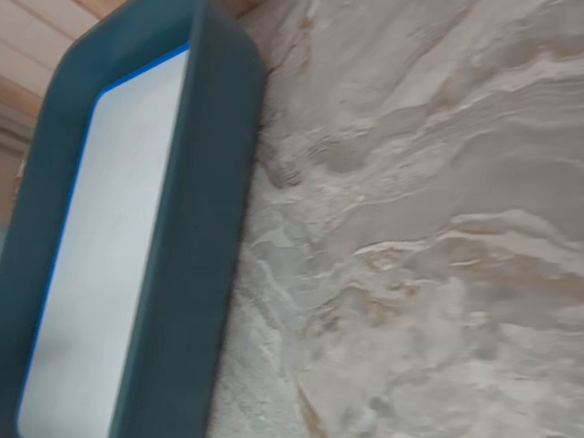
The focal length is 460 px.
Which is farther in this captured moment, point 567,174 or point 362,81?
point 362,81

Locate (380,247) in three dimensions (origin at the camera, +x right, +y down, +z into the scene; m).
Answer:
(0.047, 0.015, 0.239)

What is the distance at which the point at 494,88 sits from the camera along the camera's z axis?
0.723 feet

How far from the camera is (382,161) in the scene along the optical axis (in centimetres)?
25.6

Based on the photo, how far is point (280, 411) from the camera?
0.254 meters

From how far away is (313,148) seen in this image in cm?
29.7

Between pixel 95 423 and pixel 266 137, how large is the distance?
22.2cm

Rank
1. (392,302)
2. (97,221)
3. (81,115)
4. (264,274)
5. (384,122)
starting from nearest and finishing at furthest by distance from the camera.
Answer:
1. (392,302)
2. (384,122)
3. (264,274)
4. (97,221)
5. (81,115)

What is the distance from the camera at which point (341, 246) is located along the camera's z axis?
25.8 centimetres

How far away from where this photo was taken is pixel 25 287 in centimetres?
41.5

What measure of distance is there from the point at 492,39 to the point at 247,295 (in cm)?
19.7

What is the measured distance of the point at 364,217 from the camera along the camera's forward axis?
25.3cm

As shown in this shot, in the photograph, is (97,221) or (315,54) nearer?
(315,54)

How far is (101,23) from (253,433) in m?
0.329

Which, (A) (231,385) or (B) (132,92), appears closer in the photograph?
(A) (231,385)

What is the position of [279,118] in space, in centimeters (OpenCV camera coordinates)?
(-0.8, -6.4, 33.2)

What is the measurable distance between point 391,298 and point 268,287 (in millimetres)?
92

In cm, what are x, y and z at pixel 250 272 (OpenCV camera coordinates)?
(-2.7, 3.4, 30.5)

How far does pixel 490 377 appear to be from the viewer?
18.0 cm

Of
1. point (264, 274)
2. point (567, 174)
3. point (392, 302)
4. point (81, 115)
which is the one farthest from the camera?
point (81, 115)

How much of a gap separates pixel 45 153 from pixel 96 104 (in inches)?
2.48

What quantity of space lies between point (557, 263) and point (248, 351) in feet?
0.605

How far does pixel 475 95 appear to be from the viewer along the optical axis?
227mm
